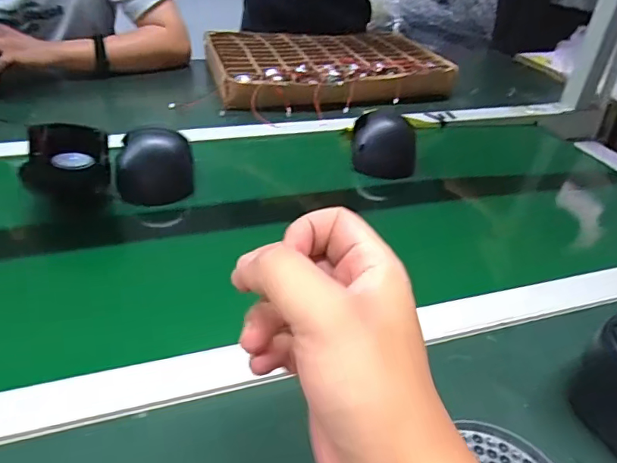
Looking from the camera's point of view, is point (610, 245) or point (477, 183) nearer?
point (610, 245)

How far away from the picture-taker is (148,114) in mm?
935

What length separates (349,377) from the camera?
0.565ft

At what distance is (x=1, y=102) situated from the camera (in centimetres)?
87.2

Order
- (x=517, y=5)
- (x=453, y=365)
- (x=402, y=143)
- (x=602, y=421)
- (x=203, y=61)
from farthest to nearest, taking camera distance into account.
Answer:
1. (x=517, y=5)
2. (x=203, y=61)
3. (x=402, y=143)
4. (x=453, y=365)
5. (x=602, y=421)

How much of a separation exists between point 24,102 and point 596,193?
1117mm

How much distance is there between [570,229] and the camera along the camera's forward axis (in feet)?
3.488

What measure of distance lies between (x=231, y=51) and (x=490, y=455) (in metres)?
0.831

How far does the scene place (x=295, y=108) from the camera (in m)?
0.823

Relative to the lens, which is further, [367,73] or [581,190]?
[581,190]

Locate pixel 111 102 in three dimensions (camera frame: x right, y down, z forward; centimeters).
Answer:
(-39.0, -25.4, 95.0)

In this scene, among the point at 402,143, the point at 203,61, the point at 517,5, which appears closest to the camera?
the point at 402,143

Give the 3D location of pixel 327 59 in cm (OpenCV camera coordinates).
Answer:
(3.6, -32.8, 92.0)

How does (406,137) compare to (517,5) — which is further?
(517,5)

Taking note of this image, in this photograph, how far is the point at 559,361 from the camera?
15.51 inches

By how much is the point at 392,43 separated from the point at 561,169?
448 mm

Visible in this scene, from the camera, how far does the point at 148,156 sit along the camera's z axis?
22.95 inches

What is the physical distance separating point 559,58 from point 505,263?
0.534 m

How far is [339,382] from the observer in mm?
173

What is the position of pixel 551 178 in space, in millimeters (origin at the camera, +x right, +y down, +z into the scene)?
(524, -114, 1037)

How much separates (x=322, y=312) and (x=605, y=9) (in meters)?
0.936

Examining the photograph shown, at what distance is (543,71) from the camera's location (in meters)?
1.163

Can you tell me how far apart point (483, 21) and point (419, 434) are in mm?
1605
